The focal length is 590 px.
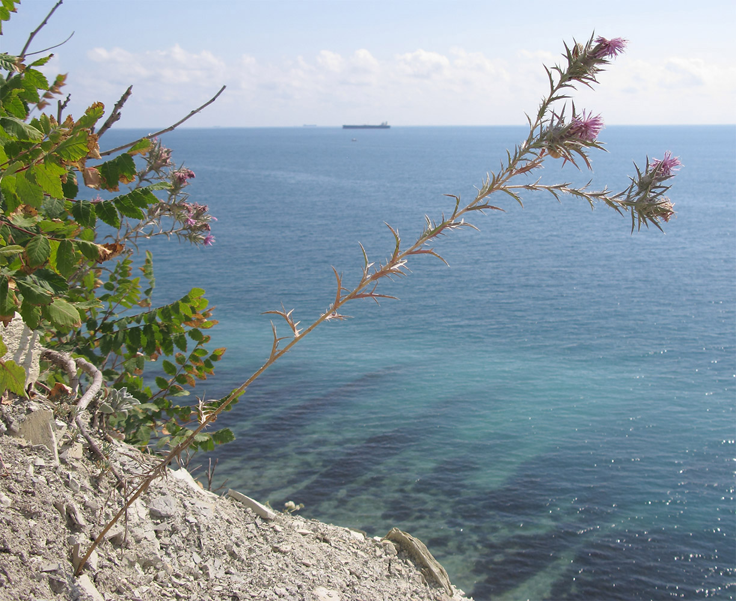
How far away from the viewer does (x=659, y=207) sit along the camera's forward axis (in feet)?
10.3

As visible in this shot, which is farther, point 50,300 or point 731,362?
point 731,362

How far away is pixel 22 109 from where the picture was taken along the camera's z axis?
4512mm

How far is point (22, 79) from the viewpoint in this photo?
4.54 m

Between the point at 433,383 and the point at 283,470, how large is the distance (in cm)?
1003

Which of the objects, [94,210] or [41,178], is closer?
[41,178]

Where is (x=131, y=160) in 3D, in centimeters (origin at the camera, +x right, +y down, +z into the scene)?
(-150, -89, 373)

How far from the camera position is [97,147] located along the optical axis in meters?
3.49

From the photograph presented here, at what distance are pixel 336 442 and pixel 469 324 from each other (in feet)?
54.2

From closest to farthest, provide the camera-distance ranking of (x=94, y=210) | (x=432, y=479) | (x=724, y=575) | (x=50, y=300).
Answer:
(x=50, y=300) < (x=94, y=210) < (x=724, y=575) < (x=432, y=479)

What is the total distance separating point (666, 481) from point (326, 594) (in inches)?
740

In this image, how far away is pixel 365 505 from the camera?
58.6ft

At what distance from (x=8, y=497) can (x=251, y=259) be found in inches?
1835

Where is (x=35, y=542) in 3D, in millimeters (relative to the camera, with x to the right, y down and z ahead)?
(-2275, 1657, 4023)

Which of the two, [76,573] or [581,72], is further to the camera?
[76,573]

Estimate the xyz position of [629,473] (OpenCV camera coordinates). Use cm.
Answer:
(933, 616, 2094)

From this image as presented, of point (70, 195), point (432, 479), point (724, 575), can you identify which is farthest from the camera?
point (432, 479)

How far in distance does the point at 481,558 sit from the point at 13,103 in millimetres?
15555

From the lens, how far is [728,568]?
16.4 meters

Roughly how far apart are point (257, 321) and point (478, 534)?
20721mm

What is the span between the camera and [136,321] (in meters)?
6.55

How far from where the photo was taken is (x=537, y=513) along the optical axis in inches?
718

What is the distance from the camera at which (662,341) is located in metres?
35.1
